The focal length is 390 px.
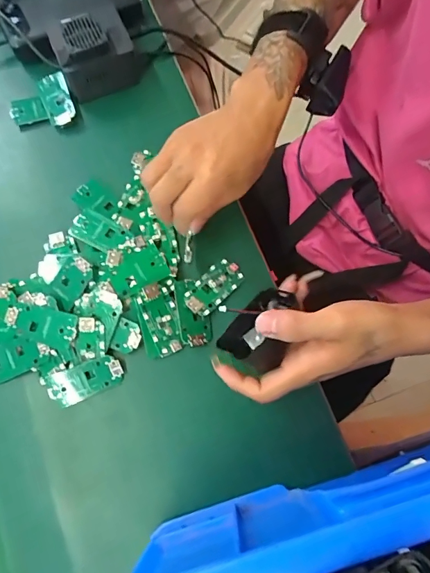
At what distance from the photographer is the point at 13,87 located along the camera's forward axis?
448 mm

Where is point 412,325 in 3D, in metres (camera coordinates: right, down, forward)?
(0.145, 0.028, 0.287)

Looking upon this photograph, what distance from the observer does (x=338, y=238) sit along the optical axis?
1.627 ft

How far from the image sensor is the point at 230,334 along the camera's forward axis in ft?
1.05

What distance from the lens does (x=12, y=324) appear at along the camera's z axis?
344 mm

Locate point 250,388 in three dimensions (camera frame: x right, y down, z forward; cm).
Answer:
(2.8, 7.9, 30.2)

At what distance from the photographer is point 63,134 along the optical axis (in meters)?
0.43

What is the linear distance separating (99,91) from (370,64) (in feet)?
0.98

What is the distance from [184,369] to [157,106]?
315mm

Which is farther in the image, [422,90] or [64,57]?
[64,57]

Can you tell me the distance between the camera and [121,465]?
0.35 metres

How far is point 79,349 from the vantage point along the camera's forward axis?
1.141 ft

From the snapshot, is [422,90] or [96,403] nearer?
[422,90]

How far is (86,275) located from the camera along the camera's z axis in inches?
13.87

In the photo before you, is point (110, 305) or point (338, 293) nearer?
point (110, 305)

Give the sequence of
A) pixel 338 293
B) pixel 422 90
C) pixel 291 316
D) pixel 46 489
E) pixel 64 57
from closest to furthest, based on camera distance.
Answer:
1. pixel 291 316
2. pixel 422 90
3. pixel 46 489
4. pixel 64 57
5. pixel 338 293

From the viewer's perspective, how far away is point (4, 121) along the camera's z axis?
0.43 m

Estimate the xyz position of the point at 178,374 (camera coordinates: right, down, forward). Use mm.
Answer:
(-34, 82, 365)

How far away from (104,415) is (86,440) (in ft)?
0.09

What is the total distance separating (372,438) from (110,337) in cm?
64.2

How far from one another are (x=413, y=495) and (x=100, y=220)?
32.8cm

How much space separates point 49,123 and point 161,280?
223mm

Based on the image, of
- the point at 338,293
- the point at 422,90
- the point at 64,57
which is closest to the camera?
the point at 422,90
